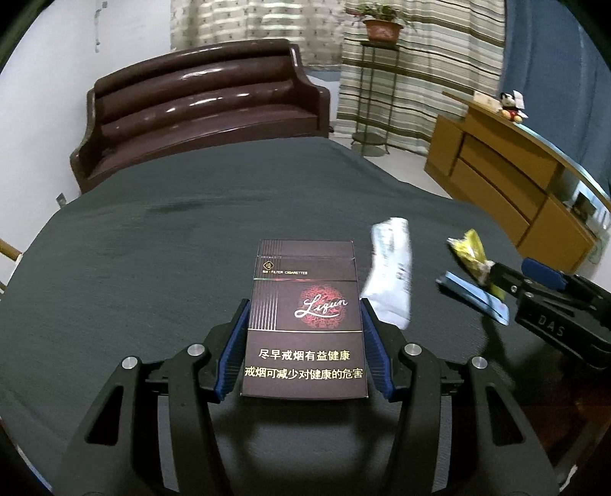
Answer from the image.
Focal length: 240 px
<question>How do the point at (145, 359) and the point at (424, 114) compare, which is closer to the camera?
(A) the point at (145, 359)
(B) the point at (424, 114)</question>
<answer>(A)</answer>
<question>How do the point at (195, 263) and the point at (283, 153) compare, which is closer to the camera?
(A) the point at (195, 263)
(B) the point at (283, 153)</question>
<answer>(A)</answer>
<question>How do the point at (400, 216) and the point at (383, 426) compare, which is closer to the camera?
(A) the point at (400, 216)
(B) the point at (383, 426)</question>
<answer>(B)</answer>
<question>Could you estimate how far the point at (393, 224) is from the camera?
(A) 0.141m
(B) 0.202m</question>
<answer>(B)</answer>
